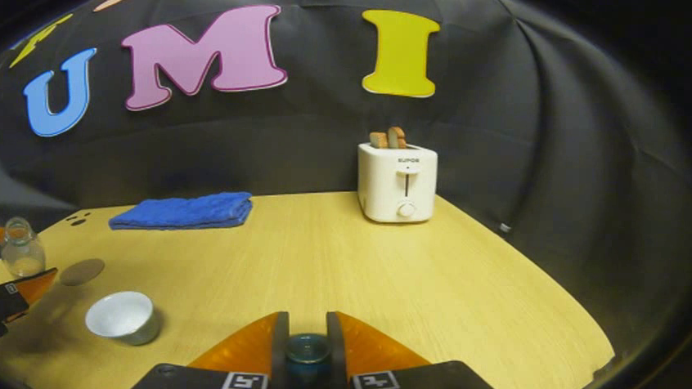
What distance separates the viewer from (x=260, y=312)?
25.1 centimetres

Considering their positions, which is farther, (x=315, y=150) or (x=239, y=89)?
(x=315, y=150)

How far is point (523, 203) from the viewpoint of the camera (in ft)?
2.360

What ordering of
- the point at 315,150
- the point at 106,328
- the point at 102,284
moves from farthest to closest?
the point at 315,150, the point at 102,284, the point at 106,328

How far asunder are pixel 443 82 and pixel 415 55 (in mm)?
102

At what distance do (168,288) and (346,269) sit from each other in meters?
0.253

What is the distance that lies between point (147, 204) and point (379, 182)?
559mm

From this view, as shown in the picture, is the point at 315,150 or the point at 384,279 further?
the point at 315,150

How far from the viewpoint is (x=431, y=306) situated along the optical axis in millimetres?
268

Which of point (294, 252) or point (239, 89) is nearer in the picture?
point (294, 252)

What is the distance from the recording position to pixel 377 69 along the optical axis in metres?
0.525

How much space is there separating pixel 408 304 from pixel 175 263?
13.64 inches

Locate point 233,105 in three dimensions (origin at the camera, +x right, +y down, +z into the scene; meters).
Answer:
(-0.238, -0.230, 0.510)

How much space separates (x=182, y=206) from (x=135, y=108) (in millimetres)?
307

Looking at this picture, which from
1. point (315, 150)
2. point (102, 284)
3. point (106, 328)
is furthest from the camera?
point (315, 150)

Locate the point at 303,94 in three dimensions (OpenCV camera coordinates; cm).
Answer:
(-8.6, -25.2, 53.2)

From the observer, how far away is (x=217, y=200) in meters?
0.544

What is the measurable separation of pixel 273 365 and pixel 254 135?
0.565 meters

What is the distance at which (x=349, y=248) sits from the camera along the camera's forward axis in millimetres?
407

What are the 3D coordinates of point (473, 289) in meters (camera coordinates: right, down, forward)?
(0.173, 0.134, 0.294)

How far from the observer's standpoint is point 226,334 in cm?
20.9

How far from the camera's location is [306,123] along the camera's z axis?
0.572 m

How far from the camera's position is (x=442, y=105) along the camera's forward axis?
0.591 meters
